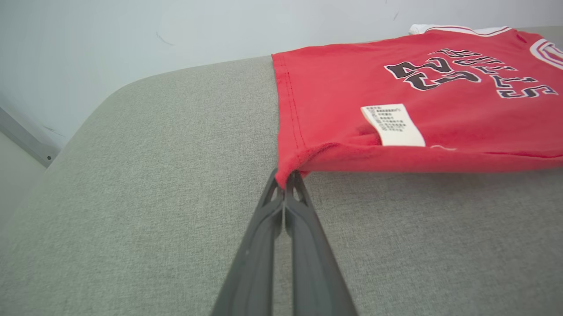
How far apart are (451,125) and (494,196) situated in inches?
2.38

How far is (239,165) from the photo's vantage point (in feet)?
0.632

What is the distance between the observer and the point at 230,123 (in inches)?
9.19

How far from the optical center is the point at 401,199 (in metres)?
0.157

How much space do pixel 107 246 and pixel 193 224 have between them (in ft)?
0.227

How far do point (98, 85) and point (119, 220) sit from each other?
0.562 metres

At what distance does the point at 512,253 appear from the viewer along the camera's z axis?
0.131 m

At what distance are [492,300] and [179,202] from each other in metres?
0.222

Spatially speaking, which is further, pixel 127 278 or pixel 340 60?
pixel 340 60

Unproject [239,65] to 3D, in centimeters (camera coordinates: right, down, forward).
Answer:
(-6.6, -14.5, 35.7)

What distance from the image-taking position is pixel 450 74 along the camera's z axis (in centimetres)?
23.5

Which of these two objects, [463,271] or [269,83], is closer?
[463,271]

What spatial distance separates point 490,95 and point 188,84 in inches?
14.57

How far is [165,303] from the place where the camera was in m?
0.134

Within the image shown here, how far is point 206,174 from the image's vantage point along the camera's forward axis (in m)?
0.191

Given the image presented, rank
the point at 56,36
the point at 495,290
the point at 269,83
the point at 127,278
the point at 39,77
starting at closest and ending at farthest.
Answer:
the point at 495,290
the point at 127,278
the point at 269,83
the point at 56,36
the point at 39,77

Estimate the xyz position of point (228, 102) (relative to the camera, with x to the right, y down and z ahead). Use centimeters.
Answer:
(-6.2, -6.2, 26.6)

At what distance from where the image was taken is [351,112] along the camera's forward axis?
204 millimetres

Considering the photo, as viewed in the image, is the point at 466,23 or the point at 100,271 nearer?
the point at 100,271

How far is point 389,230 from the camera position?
0.146 metres

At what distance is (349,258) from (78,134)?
0.381 meters

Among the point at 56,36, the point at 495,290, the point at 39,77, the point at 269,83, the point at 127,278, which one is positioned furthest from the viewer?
the point at 39,77

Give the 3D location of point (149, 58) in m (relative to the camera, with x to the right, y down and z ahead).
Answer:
(-0.320, -0.234, 0.524)
